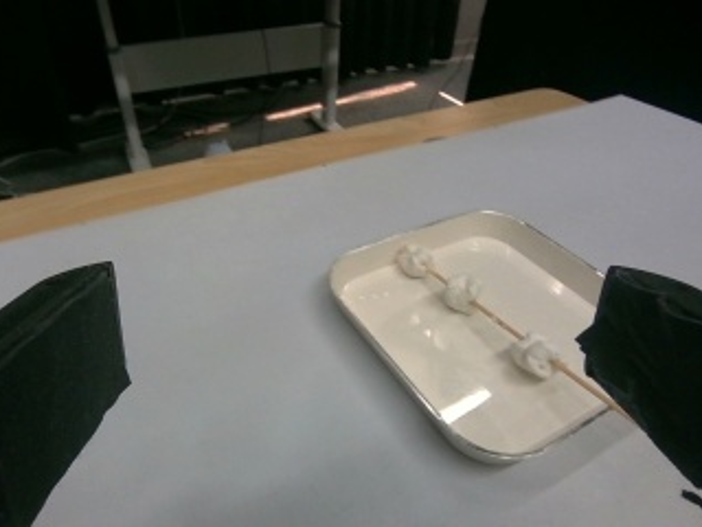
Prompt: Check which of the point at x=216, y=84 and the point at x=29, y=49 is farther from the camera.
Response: point at x=216, y=84

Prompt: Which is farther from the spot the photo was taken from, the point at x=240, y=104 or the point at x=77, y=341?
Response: point at x=240, y=104

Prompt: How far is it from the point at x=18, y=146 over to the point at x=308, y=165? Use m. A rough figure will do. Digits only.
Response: 1.6

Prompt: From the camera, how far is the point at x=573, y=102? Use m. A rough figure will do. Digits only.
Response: 0.6

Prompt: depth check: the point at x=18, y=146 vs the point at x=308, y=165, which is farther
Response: point at x=18, y=146

